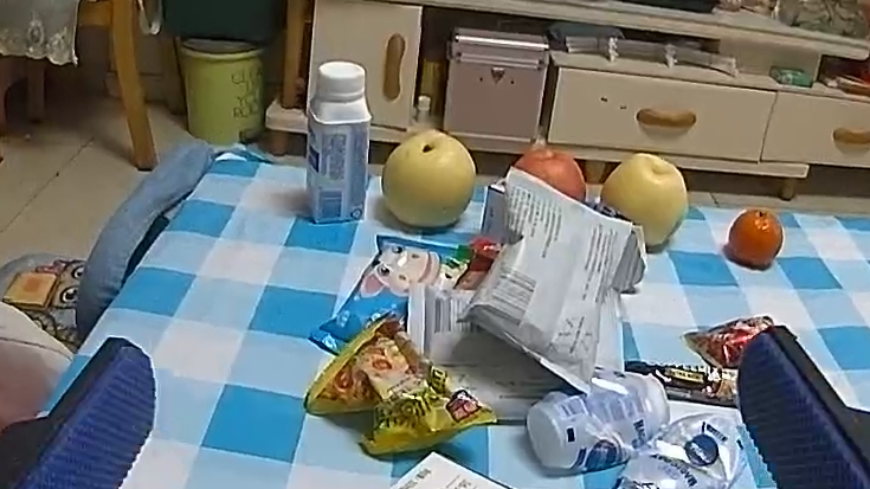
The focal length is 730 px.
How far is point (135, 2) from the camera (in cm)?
149.7
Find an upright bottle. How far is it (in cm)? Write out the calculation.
Pixel: (335, 158)
Endpoints: (338, 62), (338, 224)
Size in pixels = 224 - 62 = 162 px
True size ≈ 14.3 cm
Distance from the camera = focal length * true size / size in pixels = 730 * 14.3 / 162 = 64.4 cm
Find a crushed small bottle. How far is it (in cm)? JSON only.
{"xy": [598, 417], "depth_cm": 40.1}
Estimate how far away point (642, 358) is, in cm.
49.8
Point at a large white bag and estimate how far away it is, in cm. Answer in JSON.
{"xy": [556, 295], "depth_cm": 43.3}
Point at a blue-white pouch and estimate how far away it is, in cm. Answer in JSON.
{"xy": [675, 471], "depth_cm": 36.6}
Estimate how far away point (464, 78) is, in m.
1.598
